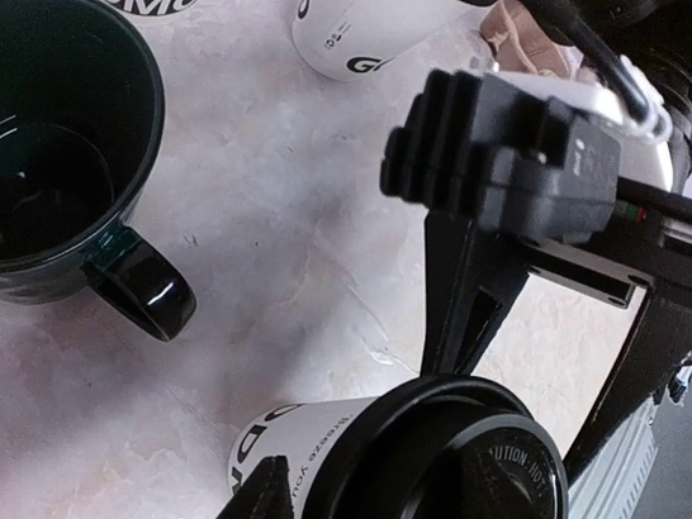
Q1. What is the Euclidean distance between the point at x=468, y=86 and the lidded cup seen at x=407, y=481?
A1. about 0.077 m

Q2. Which one is farther, camera-wise: the point at x=491, y=518 or the point at x=48, y=46?
A2. the point at x=48, y=46

Q3. Between the point at x=341, y=379 and the point at x=312, y=350, what's the distance?
A3. about 0.022 m

